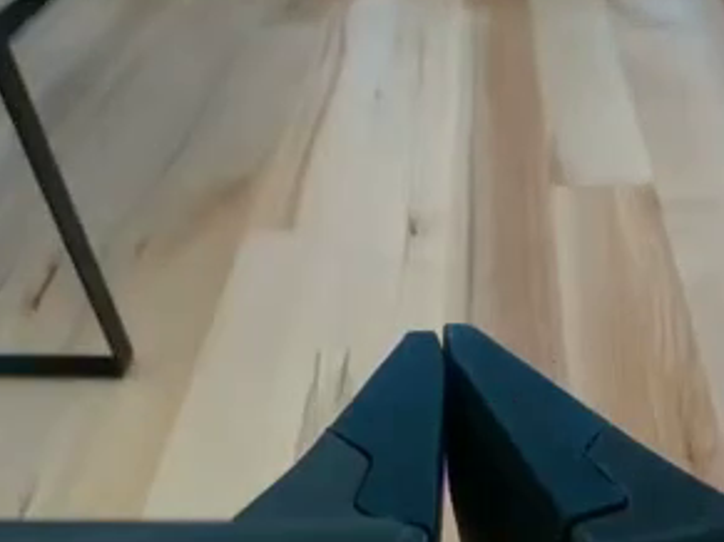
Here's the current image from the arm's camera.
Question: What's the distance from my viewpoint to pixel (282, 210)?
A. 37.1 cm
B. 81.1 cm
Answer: A

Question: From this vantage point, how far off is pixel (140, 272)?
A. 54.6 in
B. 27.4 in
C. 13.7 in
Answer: C

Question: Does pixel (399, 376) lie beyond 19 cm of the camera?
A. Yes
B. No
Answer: B

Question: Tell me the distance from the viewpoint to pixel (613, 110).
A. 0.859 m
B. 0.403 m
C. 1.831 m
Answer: B

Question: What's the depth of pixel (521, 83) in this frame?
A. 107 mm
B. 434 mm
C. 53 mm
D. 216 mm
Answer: B

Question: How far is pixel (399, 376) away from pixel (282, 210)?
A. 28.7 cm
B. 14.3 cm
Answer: A

